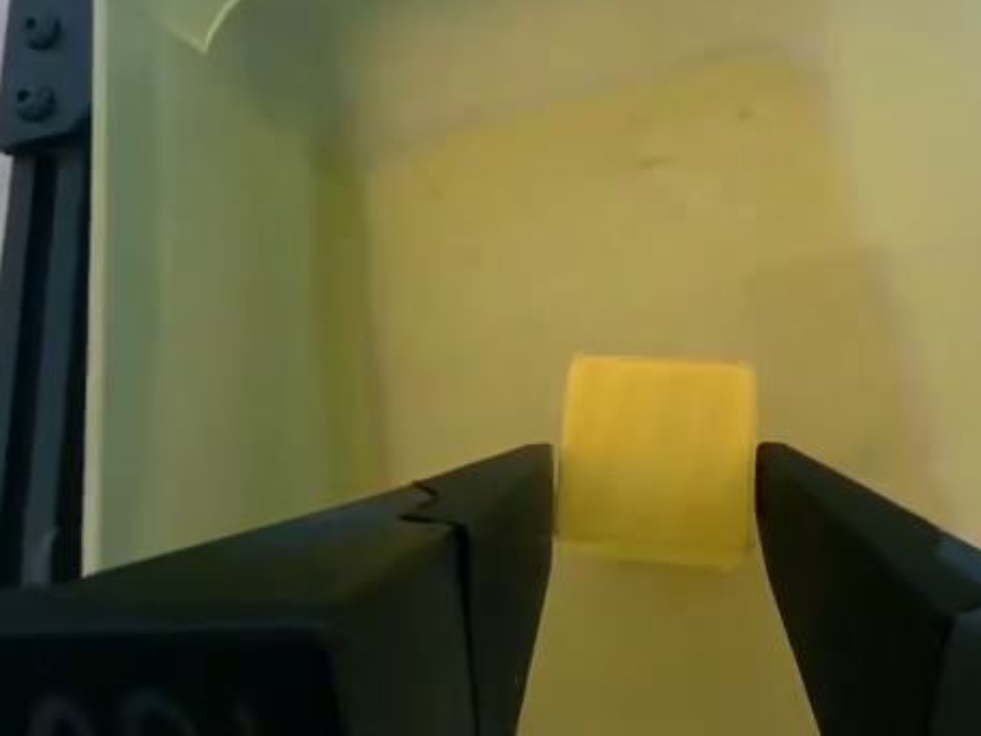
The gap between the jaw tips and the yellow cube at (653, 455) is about 0.5 cm.
